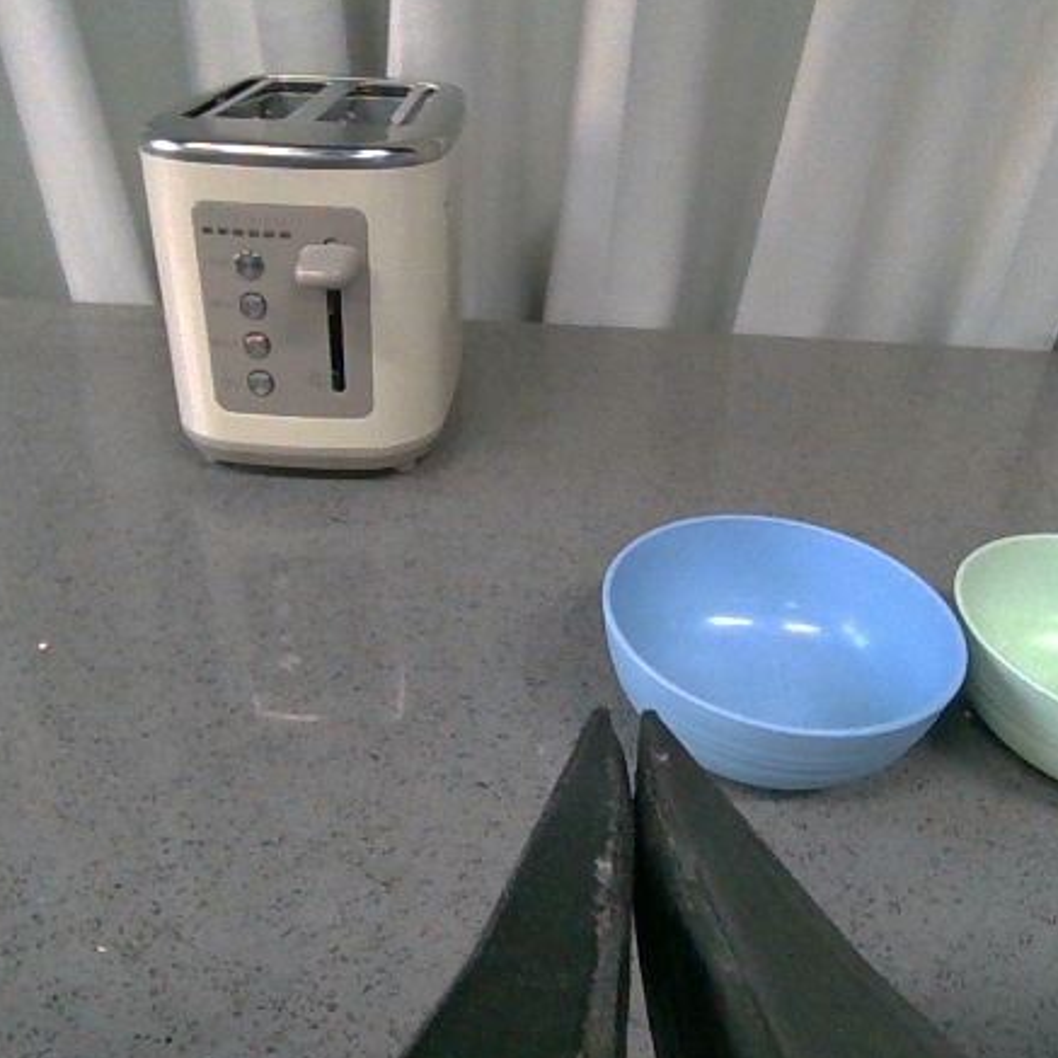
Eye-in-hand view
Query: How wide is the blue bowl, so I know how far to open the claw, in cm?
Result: 12.6 cm
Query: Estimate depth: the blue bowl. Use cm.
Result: 40.5 cm
